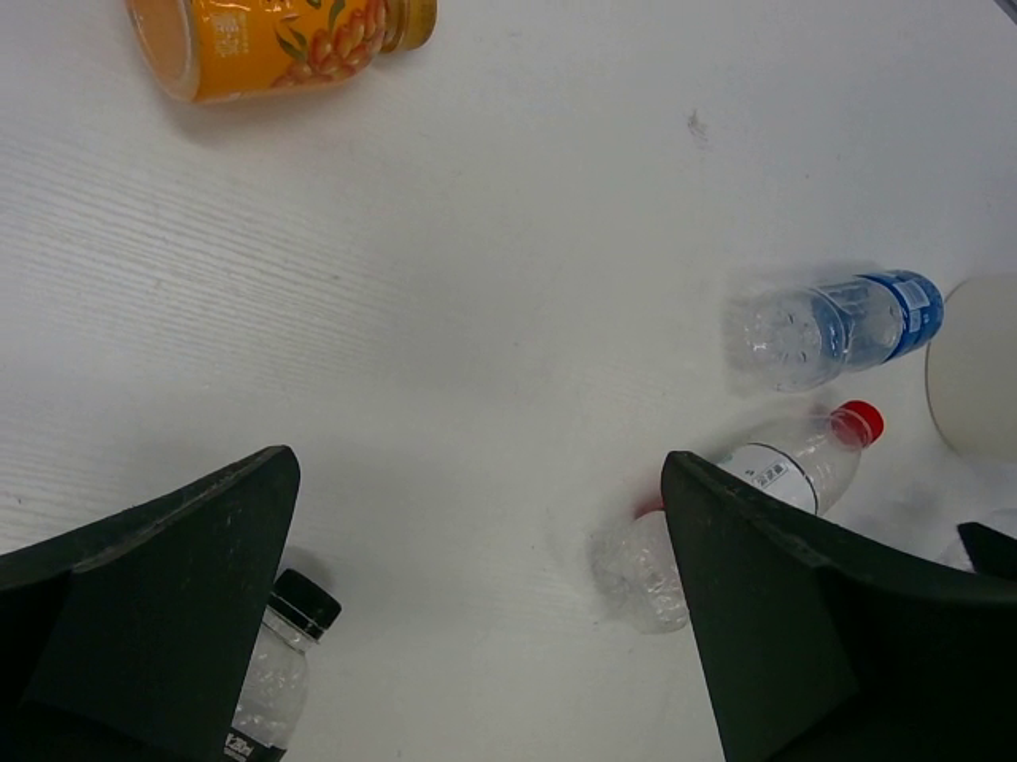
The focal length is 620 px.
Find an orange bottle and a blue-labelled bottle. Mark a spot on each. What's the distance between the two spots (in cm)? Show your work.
Orange bottle: pixel (210, 48), depth ≈ 20.9 cm
Blue-labelled bottle: pixel (811, 334), depth ≈ 39.1 cm
Gap in the image plane ≈ 30.6 cm
Depth gap = 39.1 - 20.9 = 18.2 cm
Straight-line distance = √(gap in the image plane² + depth gap²) = √(30.6² + 18.2²) = 35.6 cm
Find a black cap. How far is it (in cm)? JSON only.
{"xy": [297, 599], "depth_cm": 26.9}
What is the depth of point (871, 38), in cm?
45.9
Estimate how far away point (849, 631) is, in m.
0.070
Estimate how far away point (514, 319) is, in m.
0.336
